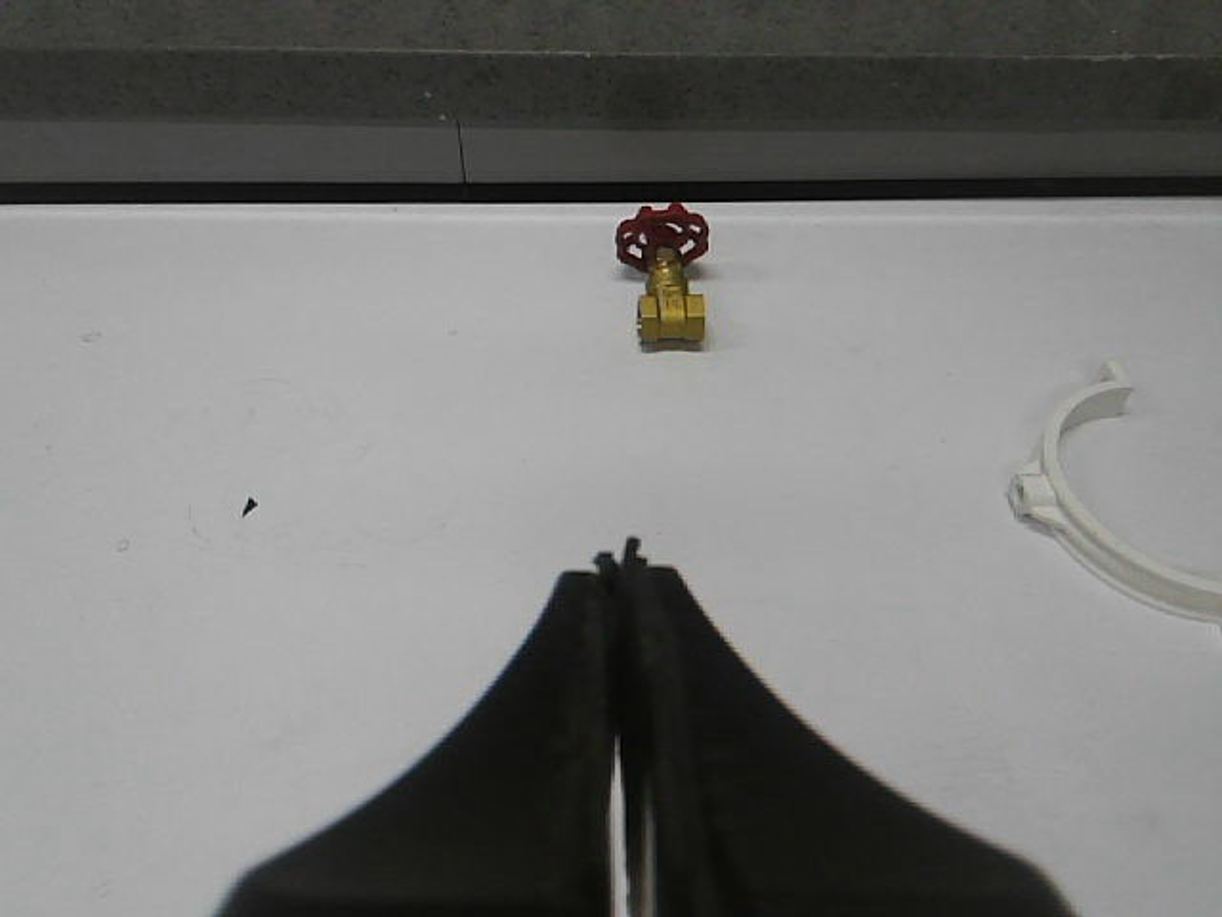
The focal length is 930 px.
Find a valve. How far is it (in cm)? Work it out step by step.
Position in the image: (659, 239)
Opposite edges: (662, 209), (662, 341)
Apparent size = 341 − 209 = 132 px
True size ≈ 7.1 cm
Depth = focal length × true size ÷ apparent size = 930 × 7.1 ÷ 132 = 50.0 cm
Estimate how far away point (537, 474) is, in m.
0.43
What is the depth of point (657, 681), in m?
0.09
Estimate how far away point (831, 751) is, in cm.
7.7
